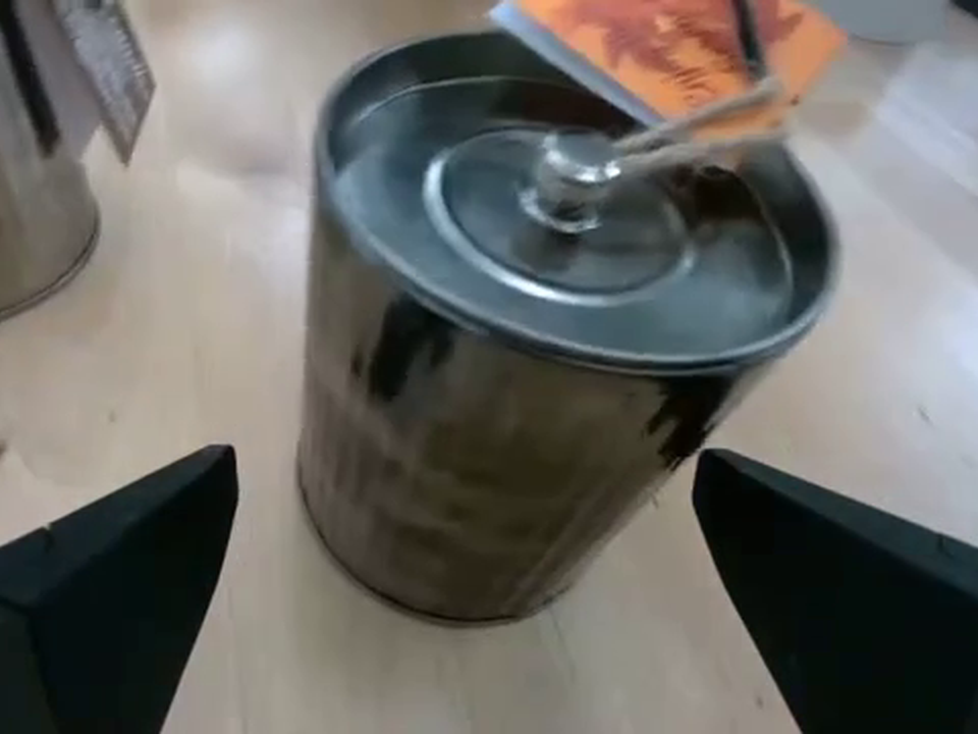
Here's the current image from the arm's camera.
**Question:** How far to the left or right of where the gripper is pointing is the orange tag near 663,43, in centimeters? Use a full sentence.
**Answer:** Seen from the wrist camera, the orange tag near 663,43 is offset from the fingertips by 2.9 centimeters right.

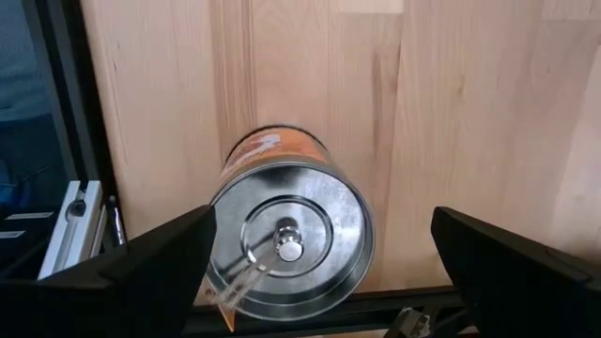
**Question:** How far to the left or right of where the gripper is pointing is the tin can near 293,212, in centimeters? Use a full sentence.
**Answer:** Seen from the wrist camera, the tin can near 293,212 is offset from the fingertips by 1.3 centimeters left.

